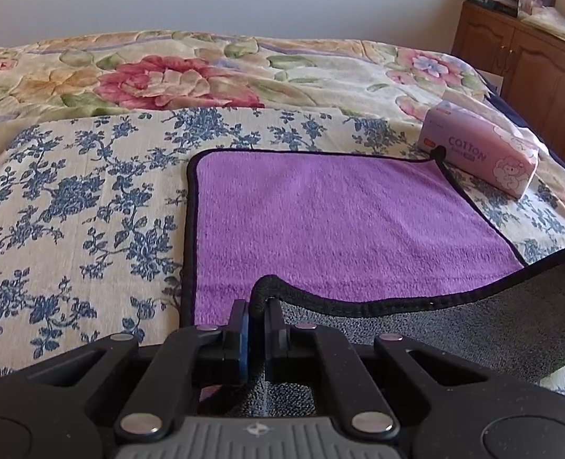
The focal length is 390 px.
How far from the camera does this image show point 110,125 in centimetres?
41.5

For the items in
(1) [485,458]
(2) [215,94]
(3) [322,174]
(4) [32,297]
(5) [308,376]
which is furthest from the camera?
(2) [215,94]

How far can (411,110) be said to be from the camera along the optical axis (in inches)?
25.55

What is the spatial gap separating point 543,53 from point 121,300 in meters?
1.614

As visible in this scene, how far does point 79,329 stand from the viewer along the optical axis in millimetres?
203

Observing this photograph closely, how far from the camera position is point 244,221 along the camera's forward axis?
0.304 metres

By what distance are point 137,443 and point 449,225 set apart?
34.5cm

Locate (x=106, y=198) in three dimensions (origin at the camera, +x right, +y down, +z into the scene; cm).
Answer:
(-14.8, -2.6, 30.6)

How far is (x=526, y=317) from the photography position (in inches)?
8.12

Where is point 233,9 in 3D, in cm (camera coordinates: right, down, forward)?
(-19.2, -89.6, 140.8)

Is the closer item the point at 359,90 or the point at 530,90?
the point at 359,90

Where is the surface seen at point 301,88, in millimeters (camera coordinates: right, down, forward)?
(36, -245, 650)

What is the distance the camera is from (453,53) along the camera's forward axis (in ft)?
5.524

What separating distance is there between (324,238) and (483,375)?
0.229 m

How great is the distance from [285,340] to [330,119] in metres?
0.430

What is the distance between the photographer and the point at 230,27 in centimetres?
145.4

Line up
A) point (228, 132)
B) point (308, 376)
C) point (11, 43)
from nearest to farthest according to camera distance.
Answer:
point (308, 376), point (228, 132), point (11, 43)

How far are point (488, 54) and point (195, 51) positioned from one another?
4.586 ft

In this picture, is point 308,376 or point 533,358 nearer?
point 308,376

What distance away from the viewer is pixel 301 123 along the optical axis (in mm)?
479

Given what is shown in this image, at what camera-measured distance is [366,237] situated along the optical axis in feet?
1.020

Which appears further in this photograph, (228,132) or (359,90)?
(359,90)

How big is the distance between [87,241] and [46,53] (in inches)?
24.89
